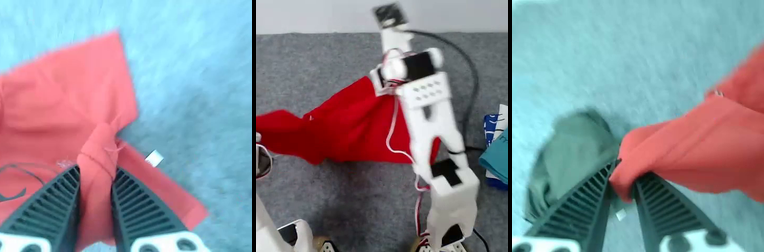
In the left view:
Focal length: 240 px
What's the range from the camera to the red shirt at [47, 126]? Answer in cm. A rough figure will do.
around 26 cm
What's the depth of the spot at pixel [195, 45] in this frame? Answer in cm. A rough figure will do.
around 28 cm
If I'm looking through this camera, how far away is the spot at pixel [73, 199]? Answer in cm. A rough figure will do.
around 10 cm
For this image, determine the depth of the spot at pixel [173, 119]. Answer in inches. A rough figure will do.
around 11 in
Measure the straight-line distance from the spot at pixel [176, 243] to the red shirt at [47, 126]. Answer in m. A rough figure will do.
around 0.22 m
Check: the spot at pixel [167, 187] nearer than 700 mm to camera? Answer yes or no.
yes
